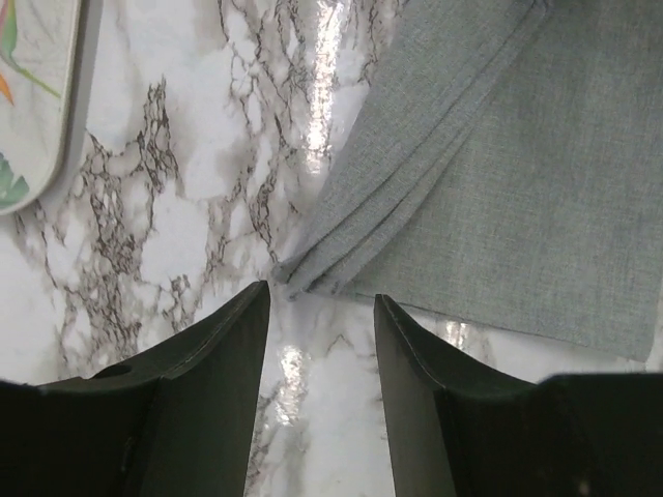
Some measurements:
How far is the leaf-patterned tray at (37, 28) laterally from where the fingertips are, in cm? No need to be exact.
left by 17
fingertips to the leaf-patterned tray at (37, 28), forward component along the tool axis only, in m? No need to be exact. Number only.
0.18
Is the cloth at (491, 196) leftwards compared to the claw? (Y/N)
N
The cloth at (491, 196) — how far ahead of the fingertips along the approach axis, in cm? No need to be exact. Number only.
10
